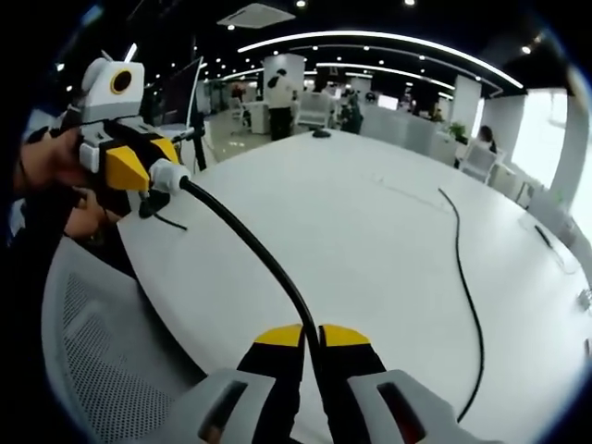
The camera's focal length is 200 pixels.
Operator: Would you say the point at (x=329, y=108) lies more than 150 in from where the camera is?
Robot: no
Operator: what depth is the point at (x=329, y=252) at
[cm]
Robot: Roughly 31.7 cm.
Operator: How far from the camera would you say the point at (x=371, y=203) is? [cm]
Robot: Around 44.6 cm.
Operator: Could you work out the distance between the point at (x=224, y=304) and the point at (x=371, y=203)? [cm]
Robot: My estimate is 37.8 cm.
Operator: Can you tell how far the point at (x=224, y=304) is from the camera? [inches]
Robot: The camera is 9.2 in from the point at (x=224, y=304).
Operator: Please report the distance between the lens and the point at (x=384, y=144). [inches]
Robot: I'd say 37.0 in.
